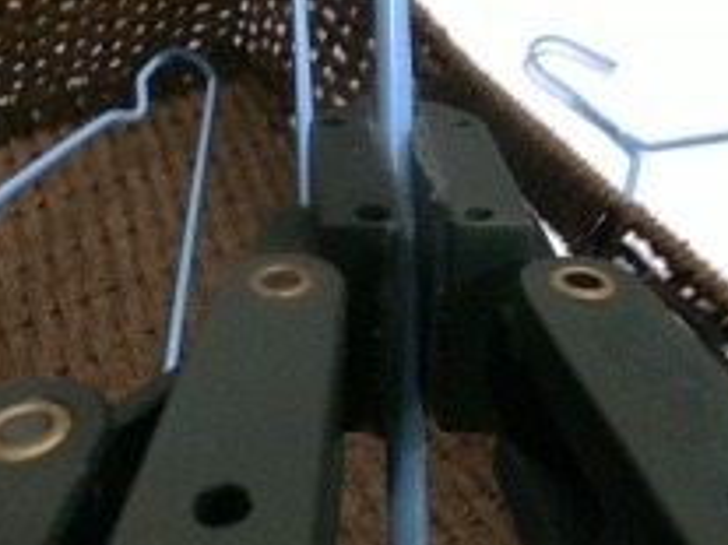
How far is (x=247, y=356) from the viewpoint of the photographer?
68 mm

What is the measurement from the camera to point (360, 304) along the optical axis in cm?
9.0

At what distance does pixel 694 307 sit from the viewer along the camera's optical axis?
9.17 inches

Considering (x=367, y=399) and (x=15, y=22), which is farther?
(x=15, y=22)

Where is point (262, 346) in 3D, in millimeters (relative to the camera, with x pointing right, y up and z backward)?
(-9, -7, -69)

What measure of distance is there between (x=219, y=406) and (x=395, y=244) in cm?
3.3

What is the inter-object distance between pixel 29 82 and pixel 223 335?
0.328 meters

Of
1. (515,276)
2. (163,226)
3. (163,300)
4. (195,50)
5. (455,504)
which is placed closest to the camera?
(515,276)

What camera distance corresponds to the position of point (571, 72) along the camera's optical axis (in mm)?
486

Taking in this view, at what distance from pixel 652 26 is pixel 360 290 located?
1.743ft

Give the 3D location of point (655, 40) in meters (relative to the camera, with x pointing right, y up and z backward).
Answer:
(0.204, 0.163, -0.534)

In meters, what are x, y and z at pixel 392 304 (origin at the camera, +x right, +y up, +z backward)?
(0.003, -0.004, -0.090)

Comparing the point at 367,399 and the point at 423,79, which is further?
the point at 423,79

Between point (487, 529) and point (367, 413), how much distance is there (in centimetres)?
20.7

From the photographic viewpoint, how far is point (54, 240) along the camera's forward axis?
12.38 inches

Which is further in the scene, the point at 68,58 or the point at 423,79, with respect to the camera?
the point at 68,58

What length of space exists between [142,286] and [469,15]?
305mm

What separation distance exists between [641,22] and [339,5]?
1.039 ft

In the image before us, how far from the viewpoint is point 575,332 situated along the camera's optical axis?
73 millimetres

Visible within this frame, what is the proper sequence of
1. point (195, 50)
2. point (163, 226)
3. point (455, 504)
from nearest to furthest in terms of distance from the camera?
1. point (455, 504)
2. point (163, 226)
3. point (195, 50)

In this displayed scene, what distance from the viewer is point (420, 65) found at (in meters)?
0.289

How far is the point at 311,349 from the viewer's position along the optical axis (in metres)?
0.069

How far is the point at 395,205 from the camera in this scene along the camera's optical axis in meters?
0.091
